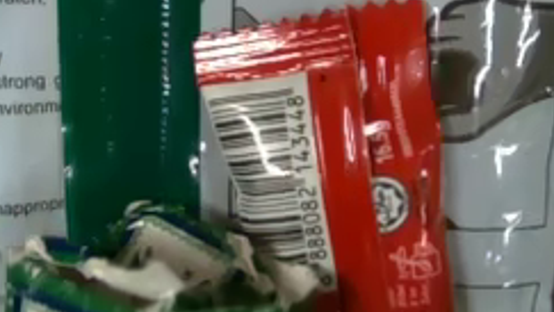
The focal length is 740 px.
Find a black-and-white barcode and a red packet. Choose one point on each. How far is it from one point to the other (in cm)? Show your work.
Black-and-white barcode: pixel (256, 110), depth: about 10.7 cm
Red packet: pixel (388, 26), depth: about 10.7 cm
Difference in the image plane: about 2.3 cm
Depth difference = 10.7 - 10.7 = 0.0 cm
Straight-line distance = sqrt(difference in the image plane^2 + depth difference^2) = sqrt(2.3^2 + 0.0^2) = 2.3 cm
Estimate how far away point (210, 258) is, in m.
0.098
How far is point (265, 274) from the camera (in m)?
0.101
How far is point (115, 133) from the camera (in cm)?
11.4
